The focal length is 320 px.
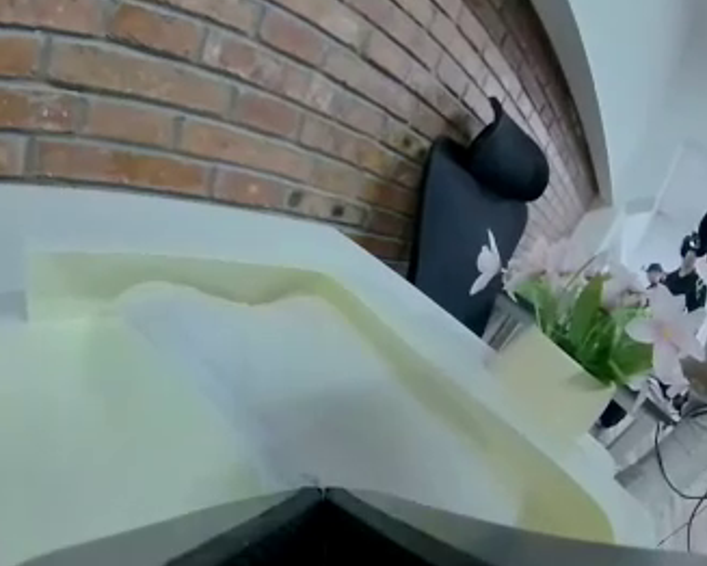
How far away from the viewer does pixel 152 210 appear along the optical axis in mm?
364

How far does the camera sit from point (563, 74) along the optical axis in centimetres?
87.4

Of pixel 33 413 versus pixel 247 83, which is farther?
pixel 247 83

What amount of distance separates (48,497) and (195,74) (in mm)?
475

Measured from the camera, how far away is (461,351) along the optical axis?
14.62 inches

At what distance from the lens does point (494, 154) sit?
68.2 centimetres

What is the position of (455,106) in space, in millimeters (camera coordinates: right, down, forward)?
(236, -407, 712)

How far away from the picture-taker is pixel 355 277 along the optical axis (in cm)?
44.7

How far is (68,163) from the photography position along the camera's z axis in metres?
0.32

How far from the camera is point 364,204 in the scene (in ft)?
2.29

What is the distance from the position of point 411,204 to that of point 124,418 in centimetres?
76.4

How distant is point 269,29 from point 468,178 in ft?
1.62

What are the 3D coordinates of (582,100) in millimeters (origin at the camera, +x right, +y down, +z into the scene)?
(769, -627, 939)

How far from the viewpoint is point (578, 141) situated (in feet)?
4.17

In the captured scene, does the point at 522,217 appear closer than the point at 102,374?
No

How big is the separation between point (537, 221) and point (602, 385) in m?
1.31

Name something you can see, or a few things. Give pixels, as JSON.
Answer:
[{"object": "sheet", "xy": [275, 396]}]

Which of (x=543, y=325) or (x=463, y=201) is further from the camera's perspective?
(x=463, y=201)
